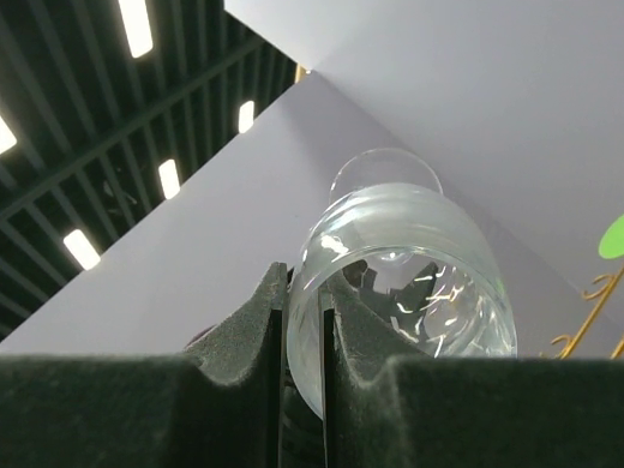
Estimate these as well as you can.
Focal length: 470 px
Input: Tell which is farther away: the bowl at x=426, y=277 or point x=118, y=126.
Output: Looks like point x=118, y=126.
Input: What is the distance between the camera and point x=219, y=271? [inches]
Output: Around 36 inches.
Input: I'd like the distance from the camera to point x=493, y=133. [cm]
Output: Its depth is about 85 centimeters.
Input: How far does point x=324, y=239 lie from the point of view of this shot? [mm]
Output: It's 149 millimeters away.
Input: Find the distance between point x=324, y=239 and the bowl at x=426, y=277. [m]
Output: About 0.05 meters.
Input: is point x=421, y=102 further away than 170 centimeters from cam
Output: Nope.
